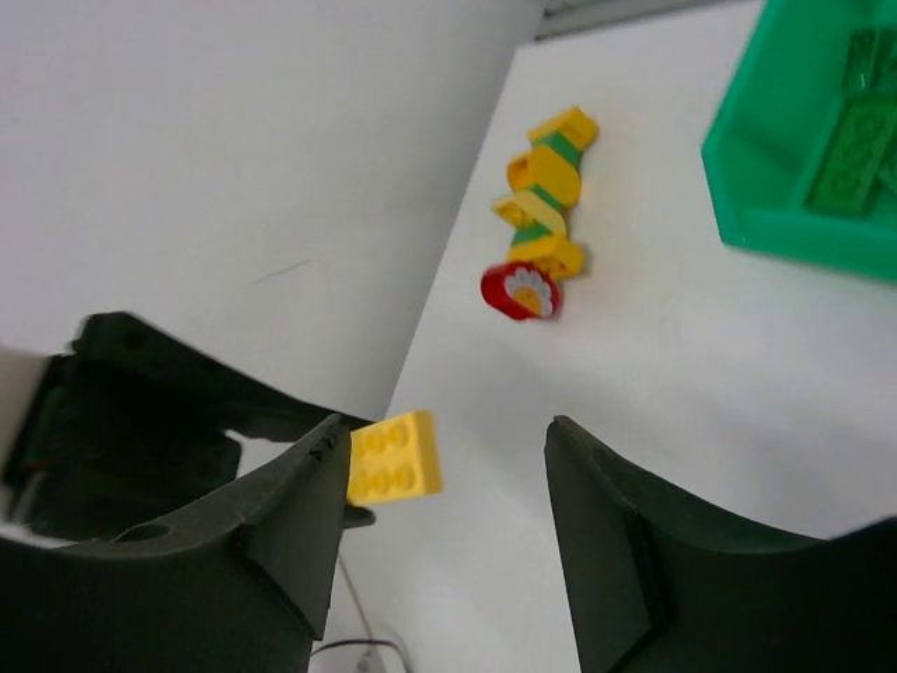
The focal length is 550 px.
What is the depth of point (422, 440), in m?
0.207
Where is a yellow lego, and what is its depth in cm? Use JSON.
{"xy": [394, 452], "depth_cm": 21.4}
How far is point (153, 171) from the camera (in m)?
0.604
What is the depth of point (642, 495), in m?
0.088
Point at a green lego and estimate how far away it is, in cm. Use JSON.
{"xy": [858, 147], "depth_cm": 29.4}
